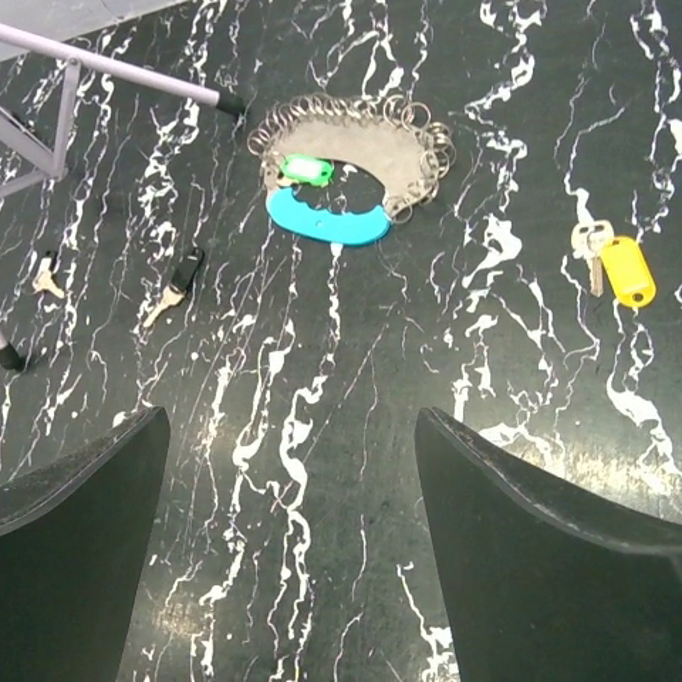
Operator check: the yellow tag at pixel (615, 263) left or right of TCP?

Right

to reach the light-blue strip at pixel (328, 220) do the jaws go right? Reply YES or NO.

YES

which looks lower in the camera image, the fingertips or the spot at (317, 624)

The spot at (317, 624)

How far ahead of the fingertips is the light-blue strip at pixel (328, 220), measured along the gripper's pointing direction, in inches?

Approx. 12 in

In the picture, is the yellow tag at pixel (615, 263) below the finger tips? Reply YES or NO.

NO

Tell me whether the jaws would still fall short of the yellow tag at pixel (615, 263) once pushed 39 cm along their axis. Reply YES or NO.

NO

